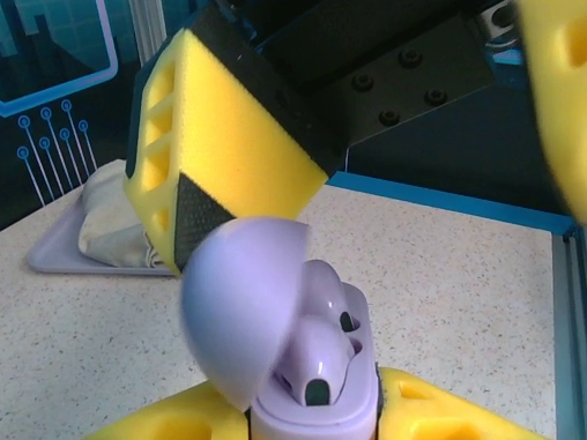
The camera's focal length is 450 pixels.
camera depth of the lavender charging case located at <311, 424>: 6.0 centimeters
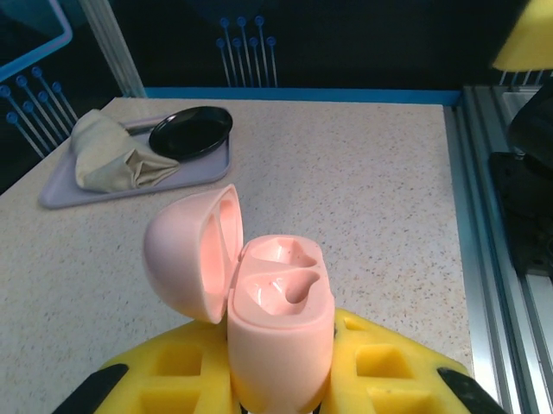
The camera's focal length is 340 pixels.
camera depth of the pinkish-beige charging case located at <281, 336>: 5.4 centimeters
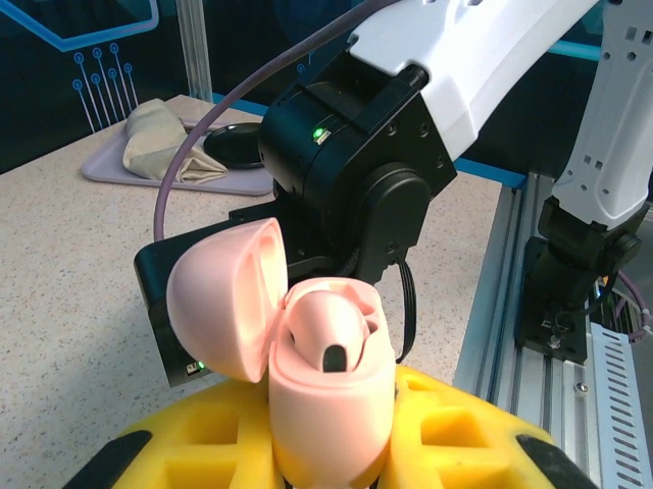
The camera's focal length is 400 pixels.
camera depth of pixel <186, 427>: 6.6 centimeters
